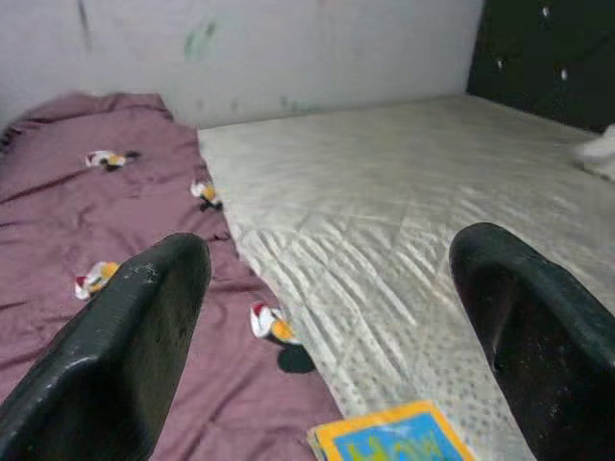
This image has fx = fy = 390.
distance from camera to the spot at pixel (147,322)? 66 millimetres
Camera-wise, the spot at pixel (335,178) or the spot at pixel (521,365), which is closer? the spot at pixel (521,365)
Find the real distance, not the image one, between the spot at pixel (335,178) and the spot at pixel (381,406). 620 millimetres
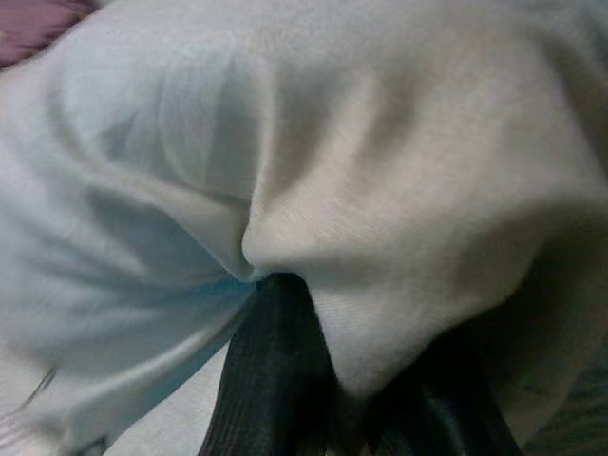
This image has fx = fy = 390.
distance from camera to the spot at pixel (283,236)? 62 millimetres
Find the real distance, not the image one, between the spot at pixel (313,142) and the spot at pixel (360,374). 36 millimetres
